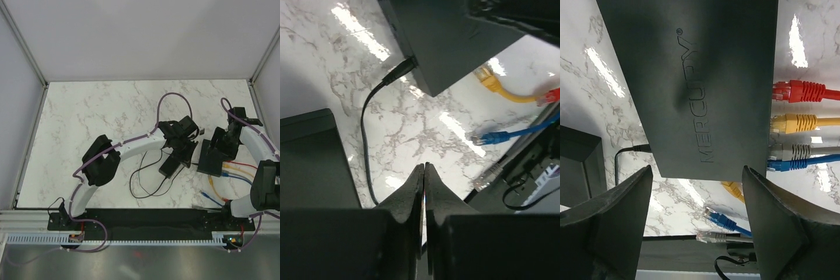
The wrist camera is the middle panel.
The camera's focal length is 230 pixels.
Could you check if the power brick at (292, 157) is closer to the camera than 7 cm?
No
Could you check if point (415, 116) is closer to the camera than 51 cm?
Yes
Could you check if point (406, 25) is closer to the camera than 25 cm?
Yes
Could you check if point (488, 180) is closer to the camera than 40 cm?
Yes
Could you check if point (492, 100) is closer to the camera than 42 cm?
Yes
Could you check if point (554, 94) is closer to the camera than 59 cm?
Yes
